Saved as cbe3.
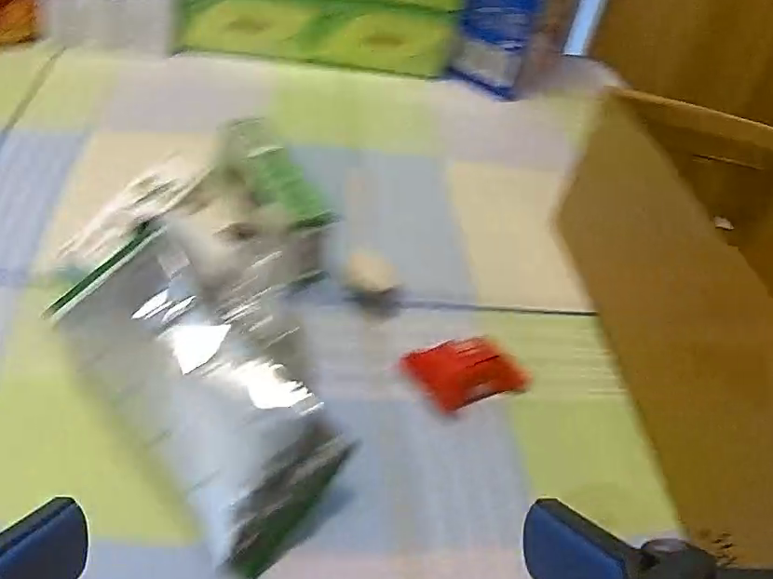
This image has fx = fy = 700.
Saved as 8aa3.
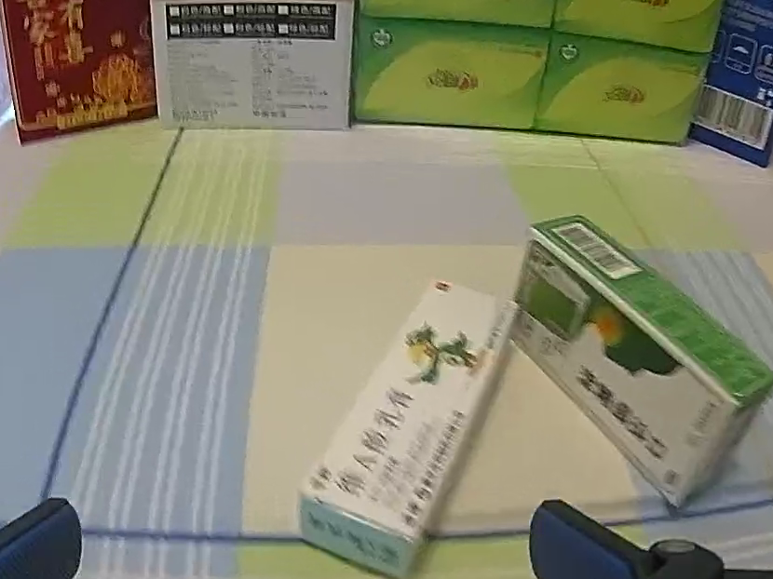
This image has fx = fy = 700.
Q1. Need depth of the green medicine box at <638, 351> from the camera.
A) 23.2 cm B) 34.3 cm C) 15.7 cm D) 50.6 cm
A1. A)

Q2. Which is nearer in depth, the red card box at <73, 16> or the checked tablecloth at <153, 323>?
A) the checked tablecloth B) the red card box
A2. A)

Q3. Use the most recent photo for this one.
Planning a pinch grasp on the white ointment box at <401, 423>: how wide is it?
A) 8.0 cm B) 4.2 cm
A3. B)

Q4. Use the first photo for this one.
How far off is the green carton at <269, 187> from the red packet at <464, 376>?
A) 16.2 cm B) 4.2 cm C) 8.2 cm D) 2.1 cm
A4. A)

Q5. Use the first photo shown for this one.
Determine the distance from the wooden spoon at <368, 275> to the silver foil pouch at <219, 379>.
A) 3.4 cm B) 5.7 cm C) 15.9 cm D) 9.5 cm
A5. C)

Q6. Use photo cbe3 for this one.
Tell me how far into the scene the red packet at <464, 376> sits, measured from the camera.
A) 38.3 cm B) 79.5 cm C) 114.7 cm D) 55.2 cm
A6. A)

